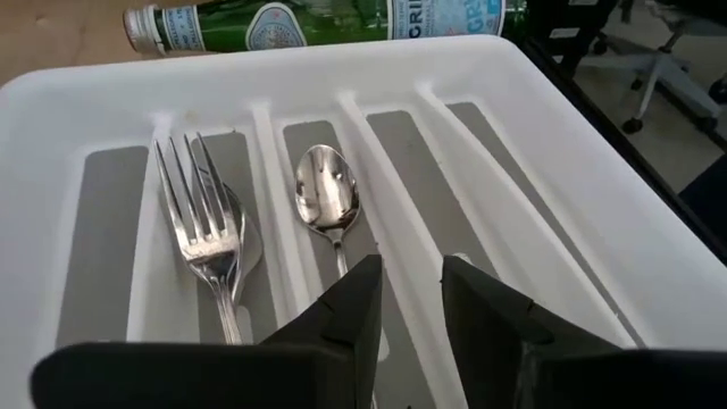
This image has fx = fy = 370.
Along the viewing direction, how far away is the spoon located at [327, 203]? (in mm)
194
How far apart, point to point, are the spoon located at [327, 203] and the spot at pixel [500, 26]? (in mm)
191
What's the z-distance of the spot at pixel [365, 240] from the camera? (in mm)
199
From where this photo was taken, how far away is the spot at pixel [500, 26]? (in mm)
267
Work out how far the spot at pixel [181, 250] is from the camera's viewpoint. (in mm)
167
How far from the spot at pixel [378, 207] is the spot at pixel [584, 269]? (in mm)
123
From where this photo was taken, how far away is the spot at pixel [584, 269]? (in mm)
208
